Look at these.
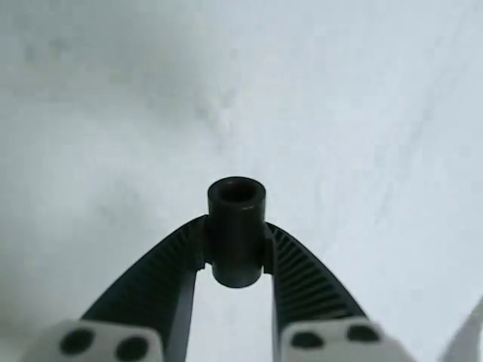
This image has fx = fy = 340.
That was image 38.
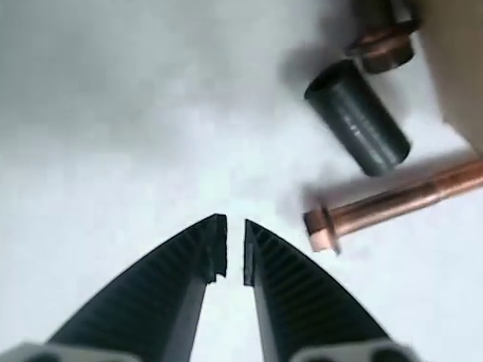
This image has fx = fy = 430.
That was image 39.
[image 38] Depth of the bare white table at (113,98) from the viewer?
18.1 cm, roughly.

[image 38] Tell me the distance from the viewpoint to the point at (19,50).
Estimated at 17.3 cm.

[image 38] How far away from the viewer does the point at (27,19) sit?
17.0 cm.

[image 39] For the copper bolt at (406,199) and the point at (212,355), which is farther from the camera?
The point at (212,355) is farther.

